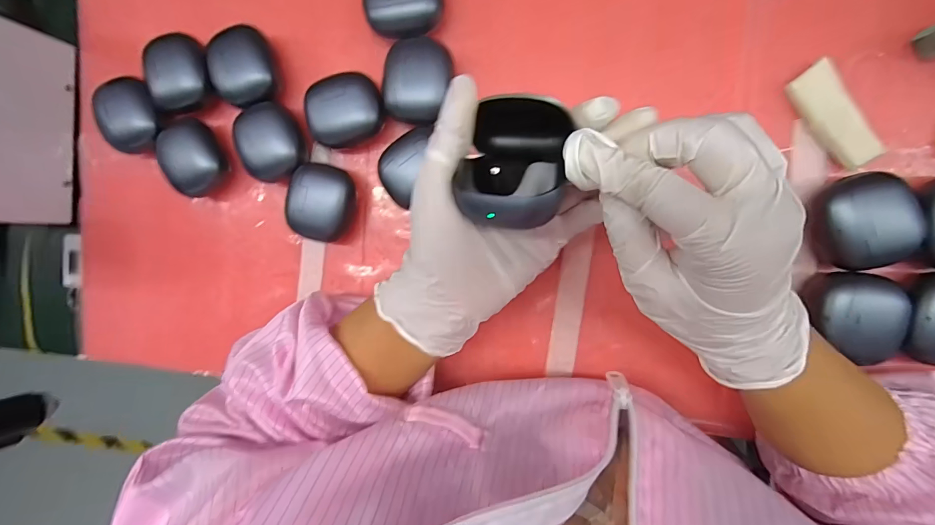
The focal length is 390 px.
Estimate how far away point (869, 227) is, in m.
0.23
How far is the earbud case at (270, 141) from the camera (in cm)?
30.0
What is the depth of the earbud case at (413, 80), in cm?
28.0
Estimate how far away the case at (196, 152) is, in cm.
31.4
